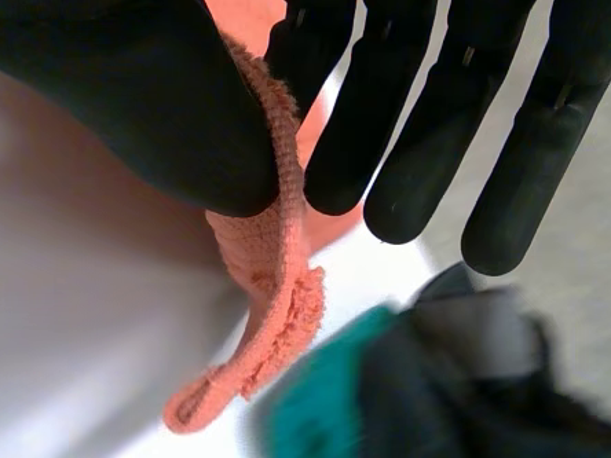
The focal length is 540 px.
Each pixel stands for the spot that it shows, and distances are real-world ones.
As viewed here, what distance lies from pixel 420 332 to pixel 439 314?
1.4 centimetres

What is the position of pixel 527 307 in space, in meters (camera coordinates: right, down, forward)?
(0.242, 0.085, 0.575)

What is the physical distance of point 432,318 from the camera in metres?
0.269

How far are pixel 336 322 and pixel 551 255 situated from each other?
314 millimetres

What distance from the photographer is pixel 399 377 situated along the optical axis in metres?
0.228

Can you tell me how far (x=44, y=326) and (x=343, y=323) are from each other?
21.0 cm

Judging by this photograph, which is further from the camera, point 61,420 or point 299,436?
point 299,436

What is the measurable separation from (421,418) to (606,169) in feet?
1.364

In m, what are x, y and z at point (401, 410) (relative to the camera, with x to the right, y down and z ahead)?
(0.039, 0.073, 0.214)

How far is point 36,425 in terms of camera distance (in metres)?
0.166

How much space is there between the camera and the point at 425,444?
201mm

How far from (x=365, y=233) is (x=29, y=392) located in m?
0.331

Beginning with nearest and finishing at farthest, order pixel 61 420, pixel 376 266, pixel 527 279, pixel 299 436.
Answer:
pixel 61 420
pixel 299 436
pixel 376 266
pixel 527 279

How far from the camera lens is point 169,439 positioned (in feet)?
0.666

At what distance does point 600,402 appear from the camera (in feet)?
1.866

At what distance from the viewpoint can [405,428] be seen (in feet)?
0.683

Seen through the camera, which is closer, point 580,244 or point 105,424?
point 105,424

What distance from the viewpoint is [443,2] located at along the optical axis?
54.2 cm

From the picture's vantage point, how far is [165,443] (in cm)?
20.1

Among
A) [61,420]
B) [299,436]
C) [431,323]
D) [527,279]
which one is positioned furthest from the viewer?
[527,279]

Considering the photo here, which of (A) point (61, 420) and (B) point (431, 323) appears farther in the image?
(B) point (431, 323)

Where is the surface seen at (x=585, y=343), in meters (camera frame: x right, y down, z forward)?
(0.300, 0.122, 0.560)
